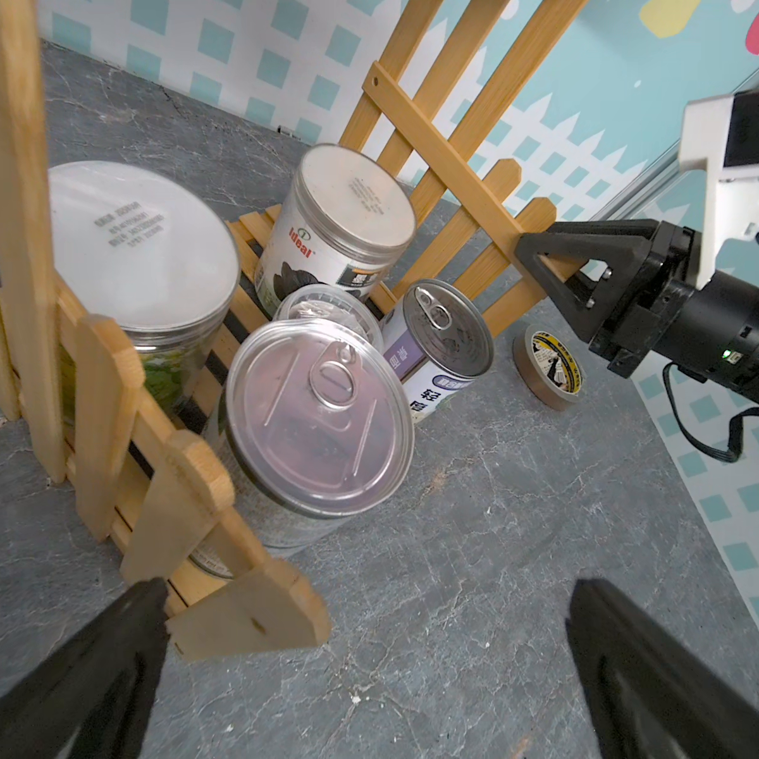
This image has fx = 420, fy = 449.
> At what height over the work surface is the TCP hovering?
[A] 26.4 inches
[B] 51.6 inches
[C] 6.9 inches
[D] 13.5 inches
C
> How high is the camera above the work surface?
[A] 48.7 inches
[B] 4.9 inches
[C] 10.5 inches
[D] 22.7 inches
C
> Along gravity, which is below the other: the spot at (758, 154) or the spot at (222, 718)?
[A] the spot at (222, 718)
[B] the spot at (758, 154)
A
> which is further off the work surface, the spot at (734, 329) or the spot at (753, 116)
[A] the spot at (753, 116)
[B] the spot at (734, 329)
A
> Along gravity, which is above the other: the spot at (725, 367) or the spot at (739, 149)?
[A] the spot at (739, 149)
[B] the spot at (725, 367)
A
